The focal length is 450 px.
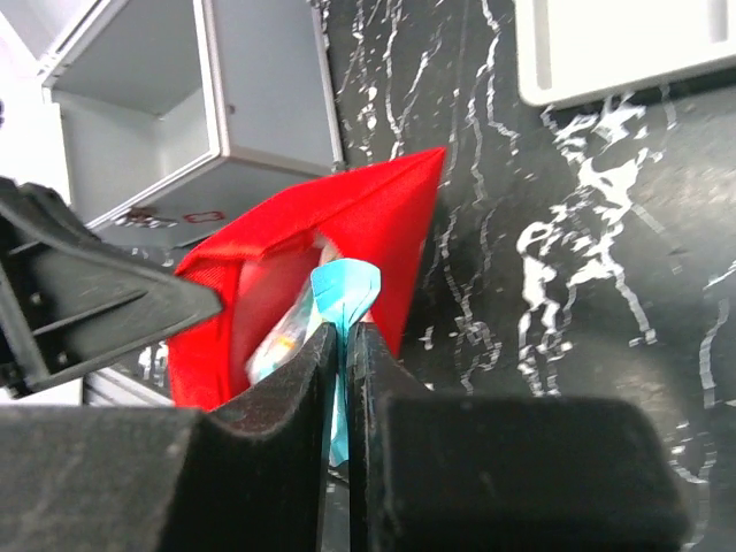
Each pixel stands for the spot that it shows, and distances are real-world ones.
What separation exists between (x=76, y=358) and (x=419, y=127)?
0.806 feet

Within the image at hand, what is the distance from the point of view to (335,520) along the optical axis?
376mm

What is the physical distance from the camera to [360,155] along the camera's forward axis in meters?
0.344

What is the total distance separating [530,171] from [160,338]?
222mm

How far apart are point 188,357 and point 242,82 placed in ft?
0.562

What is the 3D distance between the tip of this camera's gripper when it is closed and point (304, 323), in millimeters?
73

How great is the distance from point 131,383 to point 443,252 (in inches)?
18.39

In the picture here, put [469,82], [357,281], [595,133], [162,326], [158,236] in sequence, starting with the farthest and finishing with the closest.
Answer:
[158,236], [469,82], [595,133], [162,326], [357,281]

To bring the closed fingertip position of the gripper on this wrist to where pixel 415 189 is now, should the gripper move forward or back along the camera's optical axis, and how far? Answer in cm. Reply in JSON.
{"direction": "forward", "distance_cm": 7.0}

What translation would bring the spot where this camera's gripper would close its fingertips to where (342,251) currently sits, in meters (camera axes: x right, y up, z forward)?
(-0.003, 0.029, 0.037)

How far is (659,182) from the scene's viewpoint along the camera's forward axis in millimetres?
230

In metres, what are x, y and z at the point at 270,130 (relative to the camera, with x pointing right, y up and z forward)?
(-0.064, 0.097, 0.294)

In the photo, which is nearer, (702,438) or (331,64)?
(702,438)

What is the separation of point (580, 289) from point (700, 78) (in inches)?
4.63

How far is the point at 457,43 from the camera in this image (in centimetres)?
29.4

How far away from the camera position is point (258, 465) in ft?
0.157

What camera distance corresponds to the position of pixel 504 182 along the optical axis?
27.9 cm

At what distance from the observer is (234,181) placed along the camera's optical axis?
30.4 centimetres

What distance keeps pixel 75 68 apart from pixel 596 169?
0.430 meters

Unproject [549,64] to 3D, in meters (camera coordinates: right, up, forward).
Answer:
(0.101, 0.120, 0.251)

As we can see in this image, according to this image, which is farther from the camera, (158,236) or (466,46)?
(158,236)

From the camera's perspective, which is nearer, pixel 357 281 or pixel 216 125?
pixel 357 281

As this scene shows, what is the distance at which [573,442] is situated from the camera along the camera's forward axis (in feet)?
0.105

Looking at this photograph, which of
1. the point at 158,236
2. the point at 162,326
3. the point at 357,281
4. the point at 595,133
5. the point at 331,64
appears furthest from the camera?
the point at 158,236

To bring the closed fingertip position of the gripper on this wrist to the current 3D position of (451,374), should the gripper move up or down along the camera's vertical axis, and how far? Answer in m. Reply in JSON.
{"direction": "down", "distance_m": 0.047}

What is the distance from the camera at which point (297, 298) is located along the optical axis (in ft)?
0.807

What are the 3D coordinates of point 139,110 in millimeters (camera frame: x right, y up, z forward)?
(-245, 181, 480)
